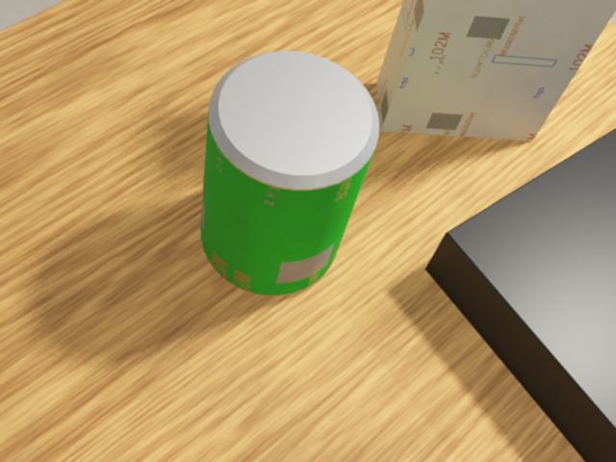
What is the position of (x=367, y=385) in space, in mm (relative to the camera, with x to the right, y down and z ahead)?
(29, 77, 416)

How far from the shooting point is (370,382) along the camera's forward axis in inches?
16.40

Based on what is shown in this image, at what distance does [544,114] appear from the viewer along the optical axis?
485 mm

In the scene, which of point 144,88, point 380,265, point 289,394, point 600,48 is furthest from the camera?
point 600,48

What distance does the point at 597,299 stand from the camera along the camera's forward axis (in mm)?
411

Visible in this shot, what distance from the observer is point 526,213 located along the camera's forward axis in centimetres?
43.1

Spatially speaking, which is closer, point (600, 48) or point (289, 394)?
point (289, 394)

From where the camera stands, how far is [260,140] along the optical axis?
345 millimetres

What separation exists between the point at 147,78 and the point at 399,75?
0.149 meters

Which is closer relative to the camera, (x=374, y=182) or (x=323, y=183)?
(x=323, y=183)

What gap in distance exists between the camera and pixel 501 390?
0.425 m

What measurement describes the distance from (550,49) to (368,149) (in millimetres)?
145

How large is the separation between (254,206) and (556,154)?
0.762 feet

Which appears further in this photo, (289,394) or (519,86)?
(519,86)

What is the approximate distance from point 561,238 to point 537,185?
3.3 centimetres

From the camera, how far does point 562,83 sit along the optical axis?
462mm

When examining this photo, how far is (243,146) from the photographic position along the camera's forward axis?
342 millimetres

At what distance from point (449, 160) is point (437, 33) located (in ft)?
0.302

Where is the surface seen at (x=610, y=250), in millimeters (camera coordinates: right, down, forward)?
(155, 10, 427)

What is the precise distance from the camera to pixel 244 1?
1.749 ft

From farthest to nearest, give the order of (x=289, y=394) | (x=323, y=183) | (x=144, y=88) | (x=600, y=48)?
(x=600, y=48) → (x=144, y=88) → (x=289, y=394) → (x=323, y=183)

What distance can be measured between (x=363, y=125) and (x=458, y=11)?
0.098 meters

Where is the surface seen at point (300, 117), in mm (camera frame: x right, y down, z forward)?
(-3, -48, 354)
